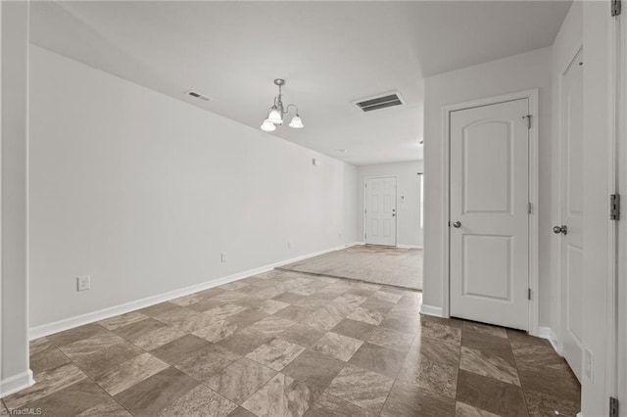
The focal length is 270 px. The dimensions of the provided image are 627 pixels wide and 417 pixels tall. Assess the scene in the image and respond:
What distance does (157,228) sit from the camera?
125 inches

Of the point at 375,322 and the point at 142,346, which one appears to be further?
the point at 375,322

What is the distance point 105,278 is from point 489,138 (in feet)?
13.1

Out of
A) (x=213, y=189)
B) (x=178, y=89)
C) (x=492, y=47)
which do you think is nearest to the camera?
(x=492, y=47)

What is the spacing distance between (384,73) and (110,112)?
2.85 m

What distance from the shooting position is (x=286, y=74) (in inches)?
110

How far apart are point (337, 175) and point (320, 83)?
4405 millimetres

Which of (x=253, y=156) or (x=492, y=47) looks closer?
(x=492, y=47)

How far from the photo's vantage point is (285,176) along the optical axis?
5.29m

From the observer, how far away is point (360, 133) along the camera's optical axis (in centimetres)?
492

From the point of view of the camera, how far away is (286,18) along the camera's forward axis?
6.49 feet

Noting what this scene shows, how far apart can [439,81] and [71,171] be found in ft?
12.1

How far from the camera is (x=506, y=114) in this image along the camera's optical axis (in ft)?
8.06

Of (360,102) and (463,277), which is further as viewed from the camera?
(360,102)

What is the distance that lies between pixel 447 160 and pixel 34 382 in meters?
3.61

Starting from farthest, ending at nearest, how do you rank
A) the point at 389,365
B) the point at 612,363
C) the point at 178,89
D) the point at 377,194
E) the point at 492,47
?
the point at 377,194 → the point at 178,89 → the point at 492,47 → the point at 389,365 → the point at 612,363

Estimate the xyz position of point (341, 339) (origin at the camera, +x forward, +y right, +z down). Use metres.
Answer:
(2.25, 0.23, 1.10)

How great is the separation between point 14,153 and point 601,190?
10.3 ft

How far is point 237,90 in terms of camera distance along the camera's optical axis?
124 inches

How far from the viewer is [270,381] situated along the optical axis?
1698 millimetres

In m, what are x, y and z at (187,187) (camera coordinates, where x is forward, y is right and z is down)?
(3.51, -1.64, -0.27)

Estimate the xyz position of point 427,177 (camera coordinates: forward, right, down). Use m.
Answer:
(2.82, 1.20, -0.32)

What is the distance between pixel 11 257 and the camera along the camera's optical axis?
1.61 meters
